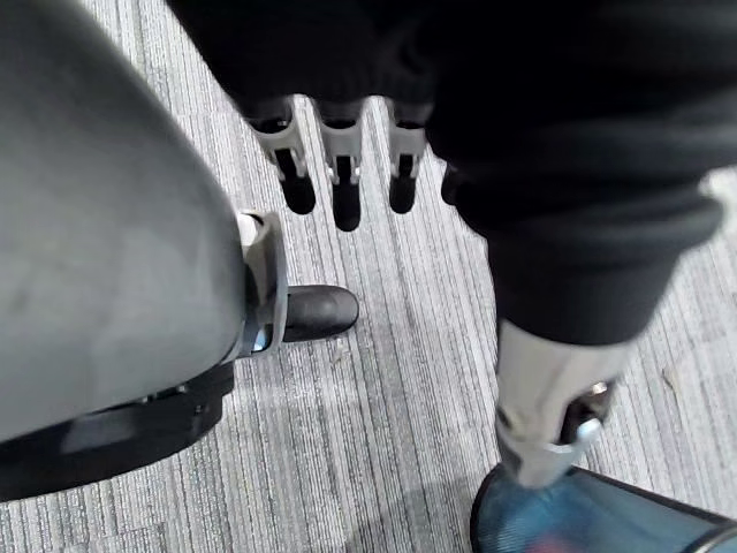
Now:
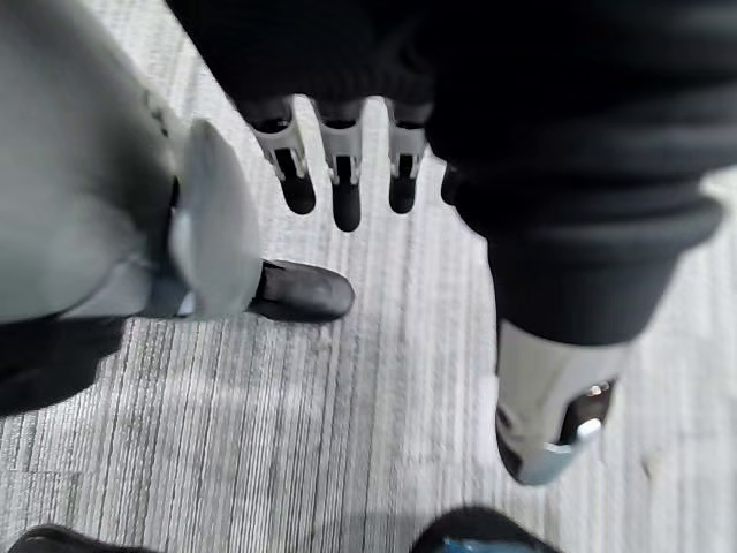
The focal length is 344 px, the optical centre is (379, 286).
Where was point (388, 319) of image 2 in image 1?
[396, 310]
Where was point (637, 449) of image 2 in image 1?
[656, 367]
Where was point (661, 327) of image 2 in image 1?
hidden
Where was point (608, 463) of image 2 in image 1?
[630, 384]
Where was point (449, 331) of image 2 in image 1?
[454, 306]
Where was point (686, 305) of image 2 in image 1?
hidden
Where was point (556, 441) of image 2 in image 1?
on the gripper
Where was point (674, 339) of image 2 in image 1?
hidden
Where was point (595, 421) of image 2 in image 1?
on the gripper
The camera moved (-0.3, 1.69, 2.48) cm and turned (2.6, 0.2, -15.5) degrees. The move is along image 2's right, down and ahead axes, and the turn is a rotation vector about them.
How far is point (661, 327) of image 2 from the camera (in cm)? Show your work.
In image 1: hidden, so can't triangulate
Estimated depth ≈ 50.9 cm
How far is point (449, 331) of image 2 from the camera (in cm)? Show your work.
In image 1: (454, 306)
Lens distortion: small
With the camera's turn undone = (454, 306) rotated by (-2.6, -0.2, 15.5) degrees = (443, 341)
Shift in y = 341 - 331 = 10 px
Pixels from centre = 341 - 286 = 55 px
Depth = (focal length · move down - pixels from centre · move ahead) / shift = (344 · 1.69 - 55 · 2.48) / 10 = (581.36 - 136.4) / 10 = 444.96 / 10 = 44.5 cm
